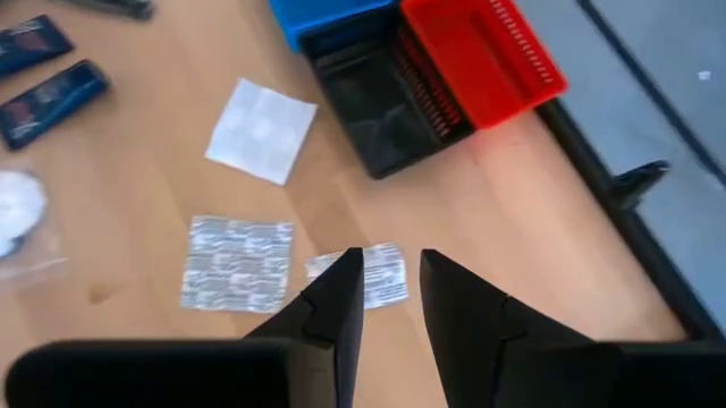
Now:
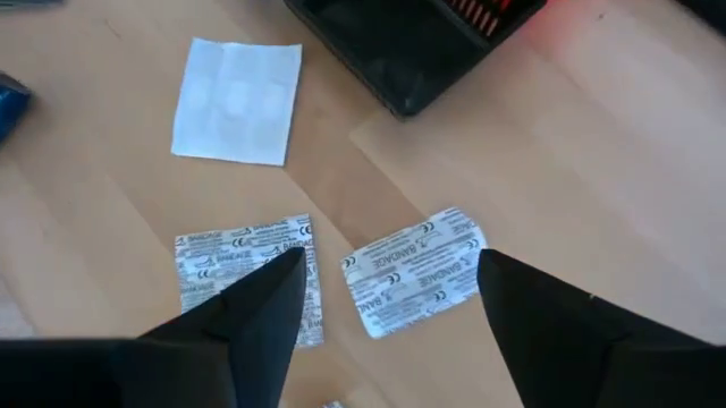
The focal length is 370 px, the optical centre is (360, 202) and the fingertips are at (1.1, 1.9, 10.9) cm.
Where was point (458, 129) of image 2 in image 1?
[408, 193]
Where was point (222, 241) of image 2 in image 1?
[228, 227]
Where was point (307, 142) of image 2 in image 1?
[304, 174]
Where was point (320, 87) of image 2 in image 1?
[322, 139]
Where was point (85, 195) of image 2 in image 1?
[130, 169]
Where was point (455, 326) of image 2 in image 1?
[372, 321]
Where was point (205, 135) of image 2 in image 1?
[233, 149]
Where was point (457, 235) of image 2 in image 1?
[388, 261]
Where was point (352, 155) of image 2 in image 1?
[332, 191]
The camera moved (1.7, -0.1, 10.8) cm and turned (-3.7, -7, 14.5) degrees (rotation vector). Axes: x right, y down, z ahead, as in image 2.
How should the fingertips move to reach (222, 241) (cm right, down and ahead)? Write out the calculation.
Match in image 1: (228, 227)
Lens distortion: small
Corrected for the turn = (228, 227) rotated by (3.7, 7, -14.5) degrees = (284, 228)
Disparity in x = 284 - 222 = 62 px
Pixels from centre = 284 - 360 = -76 px
Depth = (focal length * move right - pixels from centre * move ahead) / disparity = (370 * 1.7 - (-76) * 10.8) / 62 = (629 - (-820.8)) / 62 = 1449.8 / 62 = 23.4 cm
Right of the camera = (x - centre x) * depth / focal length = (222 - 360) * 23.4 / 370 = -8.7 cm
Down from the camera = (y - centre y) * depth / focal length = (241 - 202) * 23.4 / 370 = 2.5 cm
From the fingertips = (right, down, depth) - fingertips = (-8.7, 2.5, 23.4) - (1.1, 1.9, 10.9) = (-9.8, 0.6, 12.5) cm
Between the fingers? no
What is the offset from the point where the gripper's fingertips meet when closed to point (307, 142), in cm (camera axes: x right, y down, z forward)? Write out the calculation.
Match in image 1: (304, 174)
Lens distortion: small
Corrected for the turn = (304, 174) rotated by (3.7, 7, -14.5) degrees = (341, 160)
Disparity in x = 341 - 307 = 34 px
Pixels from centre = 341 - 360 = -19 px
Depth = (focal length * move right - pixels from centre * move ahead) / disparity = (370 * 1.7 - (-19) * 10.8) / 34 = (629 - (-205.2)) / 34 = 834.2 / 34 = 24.5 cm
Right of the camera = (x - centre x) * depth / focal length = (307 - 360) * 24.5 / 370 = -3.5 cm
Down from the camera = (y - centre y) * depth / focal length = (142 - 202) * 24.5 / 370 = -4.0 cm
From the fingertips = (right, down, depth) - fingertips = (-3.5, -4.0, 24.5) - (1.1, 1.9, 10.9) = (-4.6, -5.9, 13.6) cm
Between the fingers? no
